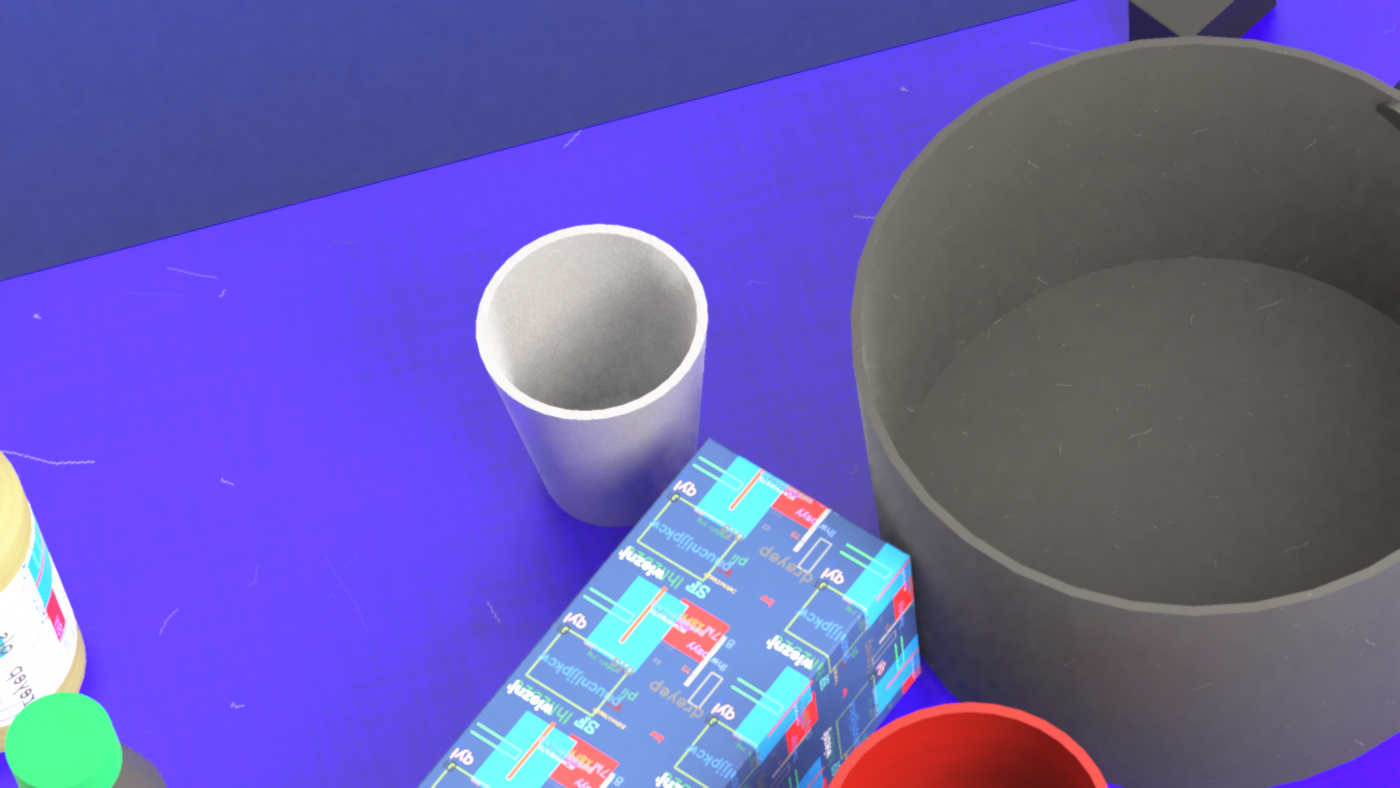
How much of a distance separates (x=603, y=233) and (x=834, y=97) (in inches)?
5.85

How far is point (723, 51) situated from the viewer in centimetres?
205.2

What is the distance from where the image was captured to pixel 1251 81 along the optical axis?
1420 mm

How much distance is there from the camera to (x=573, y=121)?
6.780 feet

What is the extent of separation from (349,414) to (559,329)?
8.4cm

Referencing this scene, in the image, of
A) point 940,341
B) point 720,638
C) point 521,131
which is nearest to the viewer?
point 720,638

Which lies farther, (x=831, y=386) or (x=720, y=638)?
(x=831, y=386)

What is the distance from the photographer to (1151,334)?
1.487 metres

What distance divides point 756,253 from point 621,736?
22.9cm

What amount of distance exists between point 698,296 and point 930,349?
0.297ft

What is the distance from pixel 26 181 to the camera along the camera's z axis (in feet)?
6.570

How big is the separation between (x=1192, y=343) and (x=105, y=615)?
1.158 feet

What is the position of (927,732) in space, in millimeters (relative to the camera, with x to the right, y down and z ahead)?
(63, 94, 1305)

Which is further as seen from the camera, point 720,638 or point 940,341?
point 940,341

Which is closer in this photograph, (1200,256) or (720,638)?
(720,638)

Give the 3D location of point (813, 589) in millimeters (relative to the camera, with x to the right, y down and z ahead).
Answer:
(33, 57, 1369)

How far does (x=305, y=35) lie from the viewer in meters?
1.969

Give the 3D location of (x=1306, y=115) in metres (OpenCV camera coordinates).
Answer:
(0.184, -0.085, 1.425)

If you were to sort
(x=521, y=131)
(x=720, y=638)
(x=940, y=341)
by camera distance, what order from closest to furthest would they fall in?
(x=720, y=638)
(x=940, y=341)
(x=521, y=131)

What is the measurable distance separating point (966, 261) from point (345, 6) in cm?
56.8

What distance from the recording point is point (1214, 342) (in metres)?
1.483

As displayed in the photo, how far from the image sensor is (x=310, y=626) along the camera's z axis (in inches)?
57.51

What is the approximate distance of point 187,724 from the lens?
144.6 centimetres
